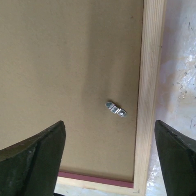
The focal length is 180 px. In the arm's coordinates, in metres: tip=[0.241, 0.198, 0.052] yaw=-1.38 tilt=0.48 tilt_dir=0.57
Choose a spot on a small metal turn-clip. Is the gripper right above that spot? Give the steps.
Small metal turn-clip: at (116, 108)
Going straight down, the gripper lands at: (117, 103)
Gap right in the picture ≈ -0.002 m
Gap up in the picture ≈ -0.006 m
Picture right, in the arm's axes = (cos(yaw), sin(yaw)) = (cos(-1.38), sin(-1.38)) = (0.190, -0.982)
Picture up, in the arm's axes = (-sin(yaw), cos(yaw)) = (0.982, 0.190)
Move = gap right × picture right + gap up × picture up = -0.002 × (0.190, -0.982) + (-0.006) × (0.982, 0.190) = (-0.006, 0.001) m
New position = tip + move = (0.241, 0.198) + (-0.006, 0.001) = (0.235, 0.199) m
Distance to move = √((-0.006)² + 0.001²) = 0.006 m
Lined up (within 0.02 m)? 0.006 < 0.02, so yes
